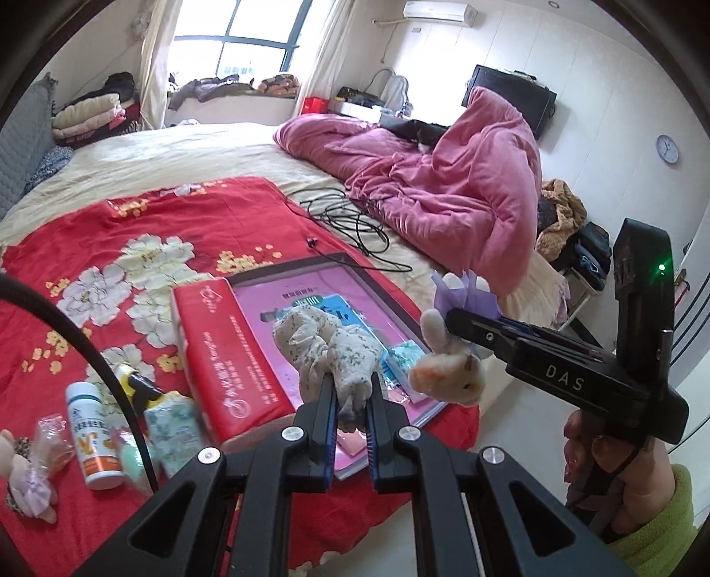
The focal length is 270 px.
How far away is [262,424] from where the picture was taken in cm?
19.0

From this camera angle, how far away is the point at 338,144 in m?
0.87

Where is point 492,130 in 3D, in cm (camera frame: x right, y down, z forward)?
(34.3, -44.0, 49.2)

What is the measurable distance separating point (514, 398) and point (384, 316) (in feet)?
3.34

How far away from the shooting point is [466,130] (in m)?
0.57

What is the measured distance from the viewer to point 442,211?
0.59 metres

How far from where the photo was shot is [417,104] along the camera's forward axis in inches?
87.03

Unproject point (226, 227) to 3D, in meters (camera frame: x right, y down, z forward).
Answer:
(-0.256, -0.168, 0.494)

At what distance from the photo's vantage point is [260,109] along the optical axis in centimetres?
222.6

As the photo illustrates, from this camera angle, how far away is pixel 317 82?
2.23 m

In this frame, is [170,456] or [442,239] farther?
[442,239]

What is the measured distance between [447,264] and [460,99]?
91.59 inches

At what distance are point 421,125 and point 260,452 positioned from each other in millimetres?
1088

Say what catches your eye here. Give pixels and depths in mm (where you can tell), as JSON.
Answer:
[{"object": "white bottle", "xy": [93, 440]}, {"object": "shallow pink-lined box", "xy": [355, 284], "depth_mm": 467}, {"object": "black cable coil", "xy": [351, 218]}, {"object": "white floral scrunchie", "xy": [329, 351]}, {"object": "red tissue pack", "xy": [222, 355], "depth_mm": 218}, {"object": "heaped pink quilt", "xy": [444, 178], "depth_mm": 638}]

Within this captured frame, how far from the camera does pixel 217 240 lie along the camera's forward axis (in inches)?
17.96

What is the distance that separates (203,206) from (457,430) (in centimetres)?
65.8

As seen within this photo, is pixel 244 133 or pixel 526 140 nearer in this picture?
pixel 526 140

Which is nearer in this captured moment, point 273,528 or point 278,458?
point 273,528
